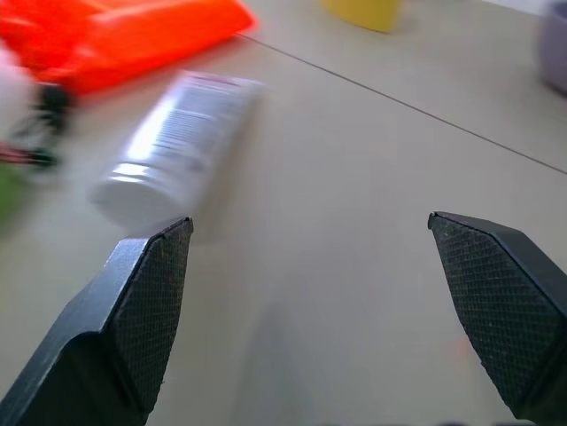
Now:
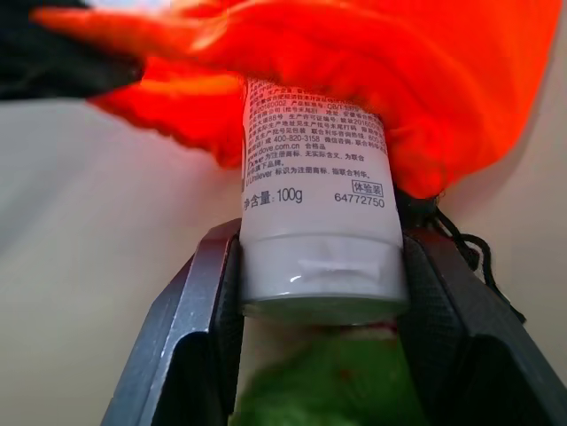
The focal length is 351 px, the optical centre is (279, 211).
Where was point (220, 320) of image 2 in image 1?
on the gripper
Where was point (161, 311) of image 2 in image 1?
on the gripper
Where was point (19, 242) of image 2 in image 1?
out of view
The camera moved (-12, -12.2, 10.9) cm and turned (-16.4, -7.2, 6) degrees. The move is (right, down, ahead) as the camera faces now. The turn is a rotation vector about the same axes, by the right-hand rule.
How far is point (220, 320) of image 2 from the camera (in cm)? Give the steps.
Same point in image 1: it moves with the camera, so can't triangulate
Depth by eye ≈ 6.0 cm
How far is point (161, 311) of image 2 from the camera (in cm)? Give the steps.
Same point in image 1: it moves with the camera, so can't triangulate
Depth by eye ≈ 6.2 cm
